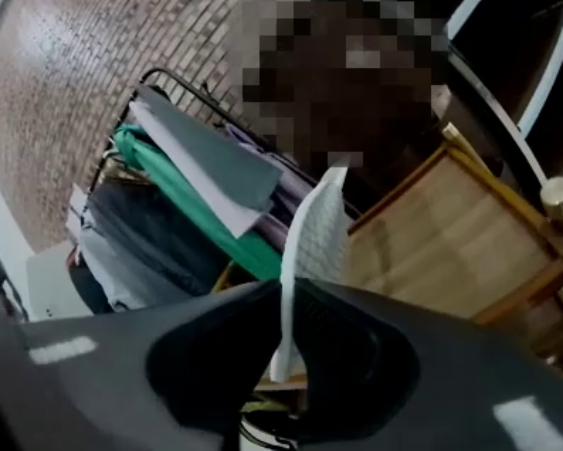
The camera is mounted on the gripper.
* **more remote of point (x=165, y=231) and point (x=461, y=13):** point (x=165, y=231)
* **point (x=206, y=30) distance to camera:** 0.708 m
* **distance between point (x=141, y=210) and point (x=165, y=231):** 0.139 m
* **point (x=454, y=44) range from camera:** 0.270 m
